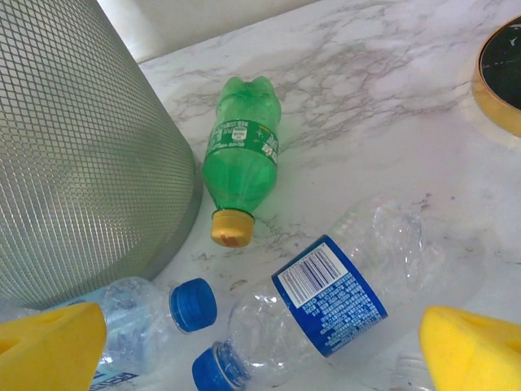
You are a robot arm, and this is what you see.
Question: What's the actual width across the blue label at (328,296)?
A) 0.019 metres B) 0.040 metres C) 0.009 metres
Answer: B) 0.040 metres

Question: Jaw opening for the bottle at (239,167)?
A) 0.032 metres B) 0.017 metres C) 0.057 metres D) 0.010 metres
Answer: C) 0.057 metres

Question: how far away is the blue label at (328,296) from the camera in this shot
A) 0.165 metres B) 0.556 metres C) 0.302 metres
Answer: A) 0.165 metres

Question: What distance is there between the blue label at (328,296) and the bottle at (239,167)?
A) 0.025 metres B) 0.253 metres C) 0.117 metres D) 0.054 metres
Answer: C) 0.117 metres

